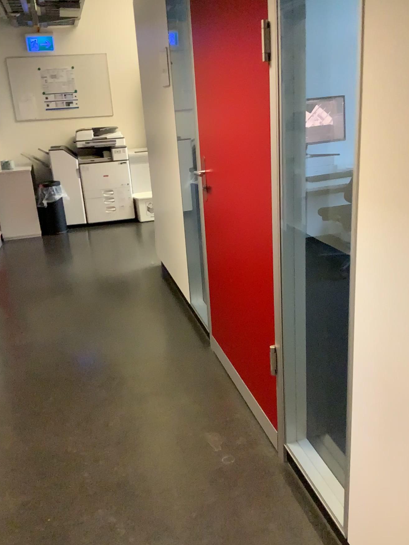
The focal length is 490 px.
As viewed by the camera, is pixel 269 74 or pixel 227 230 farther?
pixel 227 230

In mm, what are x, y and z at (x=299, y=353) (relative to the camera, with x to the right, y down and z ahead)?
(351, 298, 1819)

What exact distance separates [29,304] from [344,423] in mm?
2546

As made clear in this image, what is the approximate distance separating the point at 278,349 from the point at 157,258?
275 centimetres

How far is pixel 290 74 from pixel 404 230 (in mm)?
724

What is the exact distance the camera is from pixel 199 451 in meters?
2.09

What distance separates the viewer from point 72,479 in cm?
198

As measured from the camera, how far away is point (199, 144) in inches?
97.1

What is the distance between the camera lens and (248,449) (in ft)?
6.83

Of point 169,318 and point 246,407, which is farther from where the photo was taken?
point 169,318

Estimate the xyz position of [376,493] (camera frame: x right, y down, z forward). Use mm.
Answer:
(449, 575, 1300)

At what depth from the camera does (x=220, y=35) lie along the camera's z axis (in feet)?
6.42

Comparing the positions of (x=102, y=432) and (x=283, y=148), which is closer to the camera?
(x=283, y=148)

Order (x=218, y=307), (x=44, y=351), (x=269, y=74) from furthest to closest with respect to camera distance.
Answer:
(x=44, y=351)
(x=218, y=307)
(x=269, y=74)

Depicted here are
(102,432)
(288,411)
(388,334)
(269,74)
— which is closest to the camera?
(388,334)

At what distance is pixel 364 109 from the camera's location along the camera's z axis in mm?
1092

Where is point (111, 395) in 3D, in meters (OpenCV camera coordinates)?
(-0.47, 0.62, 2.51)

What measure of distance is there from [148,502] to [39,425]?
2.46 feet

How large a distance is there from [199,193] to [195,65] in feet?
2.20

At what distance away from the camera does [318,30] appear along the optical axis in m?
1.48

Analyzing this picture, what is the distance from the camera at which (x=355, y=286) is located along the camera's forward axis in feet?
4.14

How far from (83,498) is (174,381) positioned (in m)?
0.83

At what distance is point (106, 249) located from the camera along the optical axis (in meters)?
4.95
